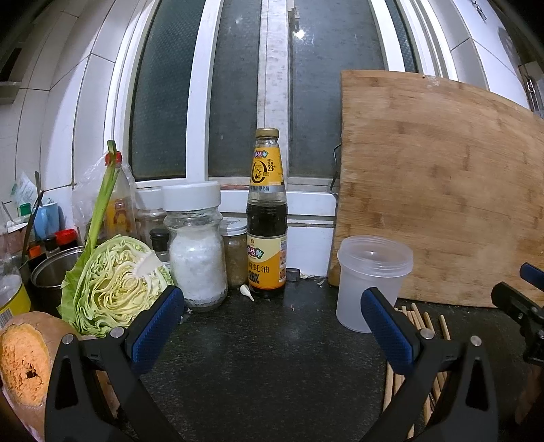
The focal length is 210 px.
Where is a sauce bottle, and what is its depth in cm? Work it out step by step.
Position in the image: (267, 200)
Edges: (246, 212), (287, 212)
Span in the image = 287 - 246 = 41 px
Actual span ~ 5.4 cm
Distance = focal length * actual span / span in the image = 210 * 5.4 / 41 = 27.7 cm
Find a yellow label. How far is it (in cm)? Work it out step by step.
Position in the image: (267, 254)
Edges: (248, 261), (286, 261)
Span in the image = 286 - 248 = 38 px
Actual span ~ 5.4 cm
Distance = focal length * actual span / span in the image = 210 * 5.4 / 38 = 29.8 cm
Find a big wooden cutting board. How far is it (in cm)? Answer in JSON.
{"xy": [442, 172], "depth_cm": 22.9}
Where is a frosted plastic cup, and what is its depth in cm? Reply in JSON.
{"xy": [371, 261], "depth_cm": 19.9}
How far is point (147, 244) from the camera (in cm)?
29.4
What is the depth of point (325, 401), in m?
0.135
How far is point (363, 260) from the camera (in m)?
0.204
